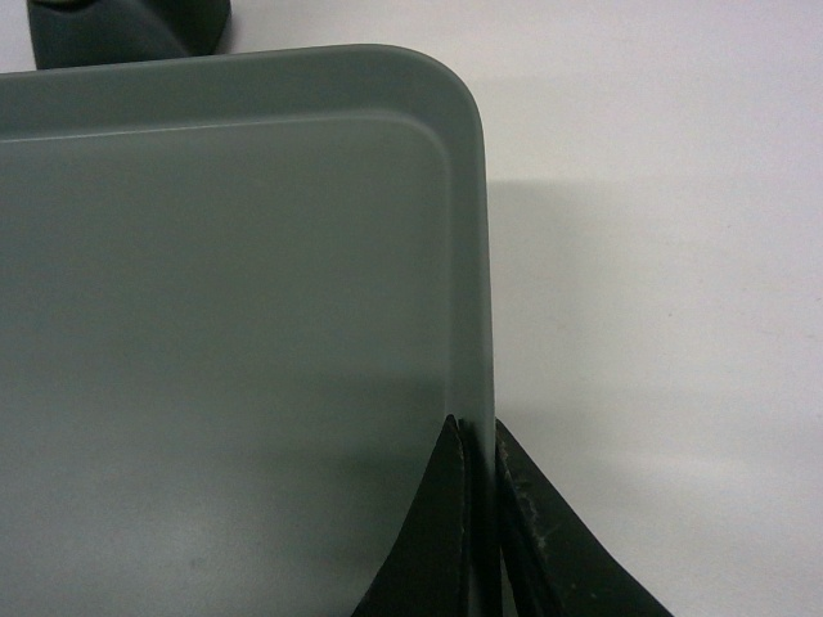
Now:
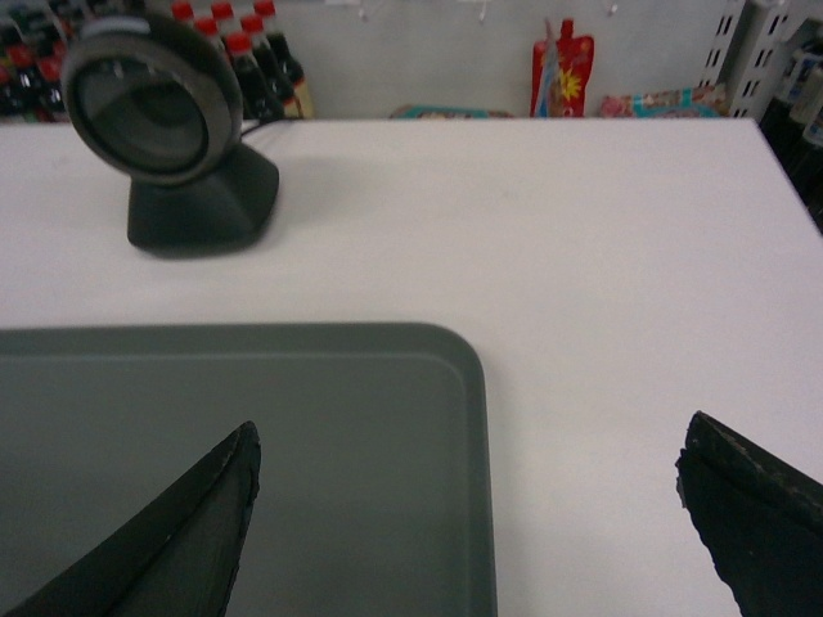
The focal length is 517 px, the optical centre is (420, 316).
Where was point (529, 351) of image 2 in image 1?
[593, 181]
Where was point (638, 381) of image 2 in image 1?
[756, 206]
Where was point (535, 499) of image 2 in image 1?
[616, 369]
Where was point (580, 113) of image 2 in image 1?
out of view
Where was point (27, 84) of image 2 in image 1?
out of view
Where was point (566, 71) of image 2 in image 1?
out of view
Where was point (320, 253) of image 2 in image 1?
hidden
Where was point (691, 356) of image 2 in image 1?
out of view
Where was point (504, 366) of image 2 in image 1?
[560, 202]
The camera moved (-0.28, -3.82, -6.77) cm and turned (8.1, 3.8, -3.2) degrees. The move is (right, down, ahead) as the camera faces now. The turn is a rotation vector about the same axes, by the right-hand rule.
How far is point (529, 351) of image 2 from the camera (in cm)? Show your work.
Same point in image 1: (593, 181)
Lens distortion: small
With the camera's turn undone = (593, 181) rotated by (-8.1, -3.8, 3.2) degrees = (557, 267)
Parallax in y = 267 - 351 = -84 px
Pixels from centre = 267 - 316 = -49 px
Depth = (focal length * move down - pixels from centre * move ahead) / parallax = (517 * (-3.82) - (-49) * (-6.77)) / (-84) = (-1974.94 - 331.73) / (-84) = -2306.67 / (-84) = 27.5 cm
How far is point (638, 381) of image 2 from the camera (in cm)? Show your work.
Same point in image 1: (756, 206)
Lens distortion: small
With the camera's turn undone = (756, 206) rotated by (-8.1, -3.8, 3.2) degrees = (707, 300)
Parallax in y = 300 - 381 = -81 px
Pixels from centre = 300 - 316 = -16 px
Depth = (focal length * move down - pixels from centre * move ahead) / parallax = (517 * (-3.82) - (-16) * (-6.77)) / (-81) = (-1974.94 - 108.32) / (-81) = -2083.26 / (-81) = 25.7 cm
